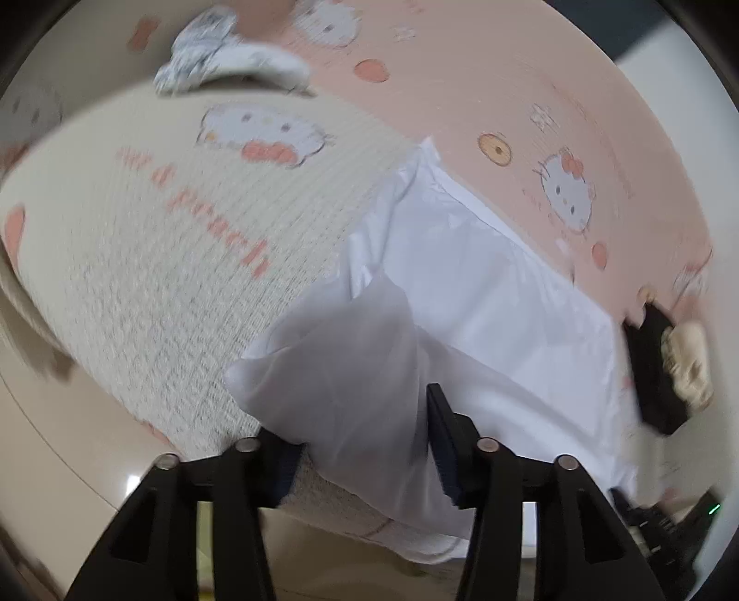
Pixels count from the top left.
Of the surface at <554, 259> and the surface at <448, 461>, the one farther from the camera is the surface at <554, 259>.
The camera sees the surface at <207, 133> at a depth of 0.186 metres.
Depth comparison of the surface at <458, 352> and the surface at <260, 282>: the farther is the surface at <458, 352>.
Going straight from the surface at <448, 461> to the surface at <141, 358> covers 0.141 metres.
